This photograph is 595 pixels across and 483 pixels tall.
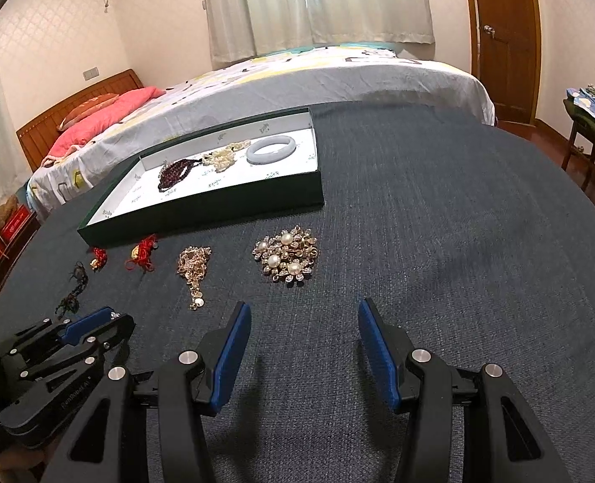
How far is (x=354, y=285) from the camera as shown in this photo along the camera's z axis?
0.541ft

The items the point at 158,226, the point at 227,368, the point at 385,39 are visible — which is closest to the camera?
the point at 227,368

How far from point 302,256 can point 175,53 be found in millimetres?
2342

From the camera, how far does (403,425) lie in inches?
3.74

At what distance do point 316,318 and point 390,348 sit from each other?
7.8 cm

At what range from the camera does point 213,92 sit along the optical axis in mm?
547

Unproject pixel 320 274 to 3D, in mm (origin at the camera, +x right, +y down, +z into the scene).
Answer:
(16, 23, 177)

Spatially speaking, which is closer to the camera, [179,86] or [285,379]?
[285,379]

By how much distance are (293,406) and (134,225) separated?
0.248 metres

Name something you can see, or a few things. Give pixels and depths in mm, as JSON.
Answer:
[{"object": "bed", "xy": [302, 75], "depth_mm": 493}]

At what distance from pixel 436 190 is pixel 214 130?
0.343 meters

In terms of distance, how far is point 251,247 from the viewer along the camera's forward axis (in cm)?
21.1

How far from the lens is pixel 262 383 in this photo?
0.423ft

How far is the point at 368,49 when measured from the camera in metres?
1.191

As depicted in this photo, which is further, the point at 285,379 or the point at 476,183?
the point at 476,183

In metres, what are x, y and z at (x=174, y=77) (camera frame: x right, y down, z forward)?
(-1.079, -1.422, 1.705)

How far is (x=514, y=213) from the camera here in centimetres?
17.5

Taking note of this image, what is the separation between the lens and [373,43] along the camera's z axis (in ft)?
4.414
